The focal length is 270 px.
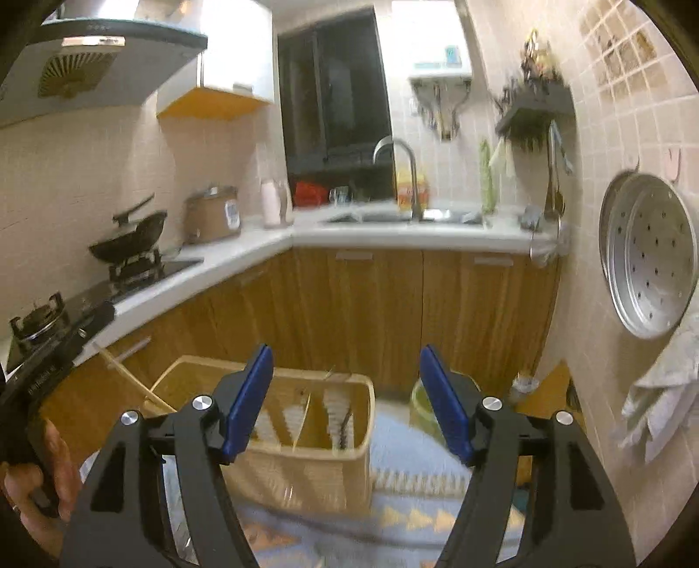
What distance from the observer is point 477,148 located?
115.1 cm

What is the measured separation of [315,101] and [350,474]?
1.829 meters

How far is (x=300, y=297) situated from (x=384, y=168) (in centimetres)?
87.2

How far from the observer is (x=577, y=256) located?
1.951 ft

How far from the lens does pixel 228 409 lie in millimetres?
71

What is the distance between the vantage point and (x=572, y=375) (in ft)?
1.828

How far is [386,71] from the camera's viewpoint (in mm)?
1142

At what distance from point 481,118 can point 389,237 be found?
0.893 meters

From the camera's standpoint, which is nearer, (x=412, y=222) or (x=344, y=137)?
(x=412, y=222)

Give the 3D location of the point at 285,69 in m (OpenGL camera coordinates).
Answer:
(-0.440, 1.486, -1.382)

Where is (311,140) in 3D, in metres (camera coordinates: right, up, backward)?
(-0.240, 0.924, -1.534)

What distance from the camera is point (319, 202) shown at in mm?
1569

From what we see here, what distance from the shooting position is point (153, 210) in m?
0.972

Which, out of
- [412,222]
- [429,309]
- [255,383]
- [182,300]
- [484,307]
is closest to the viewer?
[255,383]

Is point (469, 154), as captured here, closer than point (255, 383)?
No

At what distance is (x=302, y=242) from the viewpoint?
41.46 inches

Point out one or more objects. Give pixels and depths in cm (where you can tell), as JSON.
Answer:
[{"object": "white counter", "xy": [420, 237], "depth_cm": 87.8}, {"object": "perforated metal tray", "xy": [652, 258]}]

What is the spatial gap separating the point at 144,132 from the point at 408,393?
176.6 centimetres
